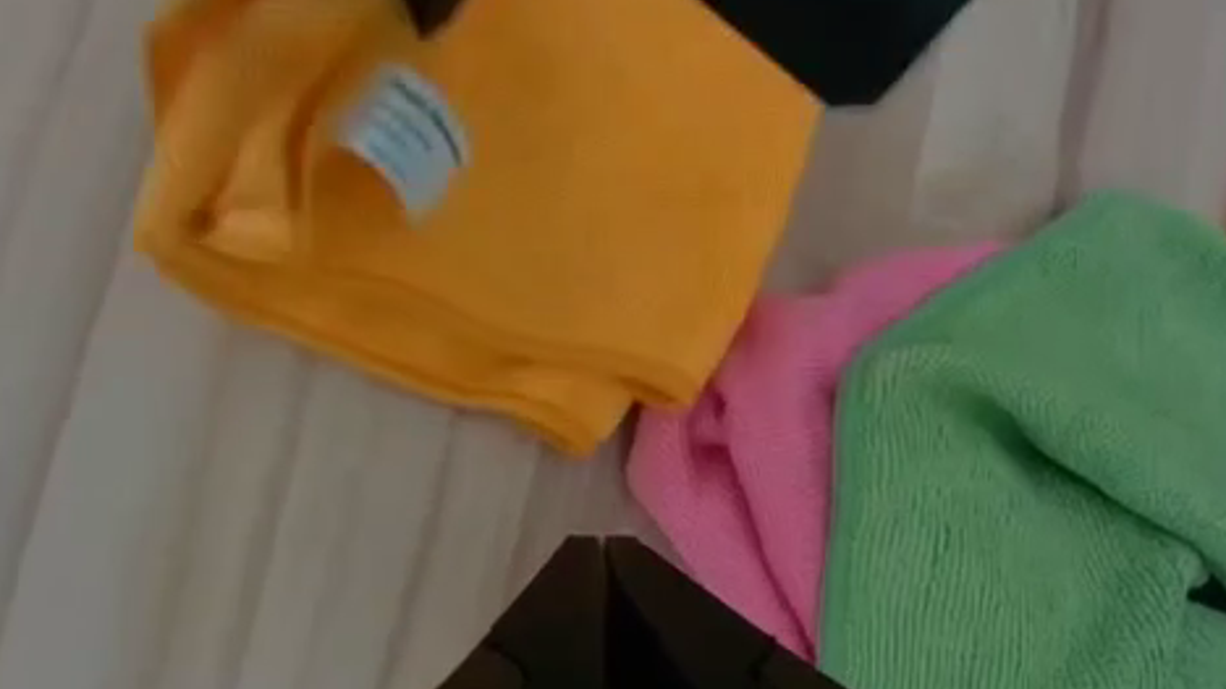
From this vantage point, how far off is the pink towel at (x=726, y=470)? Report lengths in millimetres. Around 212 mm.
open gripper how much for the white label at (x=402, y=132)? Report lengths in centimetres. Around 2.3 cm.
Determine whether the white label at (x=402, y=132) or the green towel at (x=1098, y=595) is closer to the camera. The white label.
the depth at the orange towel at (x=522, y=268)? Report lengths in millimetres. Around 204 mm.
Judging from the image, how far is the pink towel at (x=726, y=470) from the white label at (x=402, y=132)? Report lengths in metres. Around 0.110 m.
